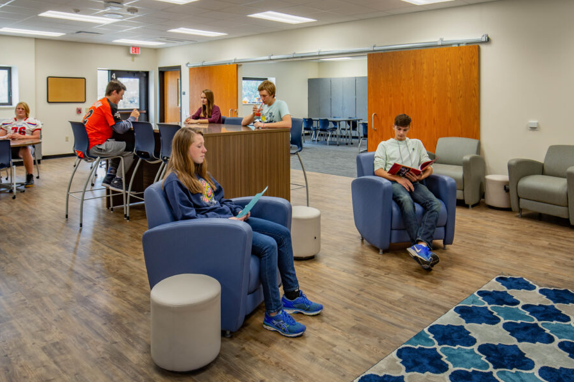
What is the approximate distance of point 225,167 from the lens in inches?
173

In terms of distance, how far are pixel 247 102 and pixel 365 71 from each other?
12.9 ft

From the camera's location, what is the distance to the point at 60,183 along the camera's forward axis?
782 cm

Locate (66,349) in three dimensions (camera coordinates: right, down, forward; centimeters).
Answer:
(-119, 86, 262)

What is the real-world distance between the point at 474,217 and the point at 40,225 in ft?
16.1

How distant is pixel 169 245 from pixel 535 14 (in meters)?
5.76

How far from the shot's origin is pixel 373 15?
25.4 feet

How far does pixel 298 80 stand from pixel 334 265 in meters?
13.5

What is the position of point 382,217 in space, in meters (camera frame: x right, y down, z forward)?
(0.81, 0.23, 4.20)

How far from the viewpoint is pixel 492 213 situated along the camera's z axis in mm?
6097

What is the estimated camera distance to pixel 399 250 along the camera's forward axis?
450 centimetres

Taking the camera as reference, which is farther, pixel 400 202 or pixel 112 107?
pixel 112 107

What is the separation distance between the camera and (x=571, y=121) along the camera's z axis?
6.08 meters

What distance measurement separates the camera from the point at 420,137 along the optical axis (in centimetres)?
744

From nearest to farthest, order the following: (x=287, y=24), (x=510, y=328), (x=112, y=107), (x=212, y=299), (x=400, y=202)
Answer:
(x=212, y=299) < (x=510, y=328) < (x=400, y=202) < (x=112, y=107) < (x=287, y=24)

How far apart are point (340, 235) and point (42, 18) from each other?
21.5 ft

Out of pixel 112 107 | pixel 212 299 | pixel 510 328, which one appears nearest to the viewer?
pixel 212 299

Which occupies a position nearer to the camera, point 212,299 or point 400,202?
point 212,299

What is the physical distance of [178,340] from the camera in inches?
91.8

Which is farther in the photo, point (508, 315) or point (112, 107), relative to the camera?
point (112, 107)

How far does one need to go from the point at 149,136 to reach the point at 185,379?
340cm

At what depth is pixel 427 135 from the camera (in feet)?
24.1

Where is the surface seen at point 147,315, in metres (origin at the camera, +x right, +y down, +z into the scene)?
(-0.88, 0.78, 3.07)
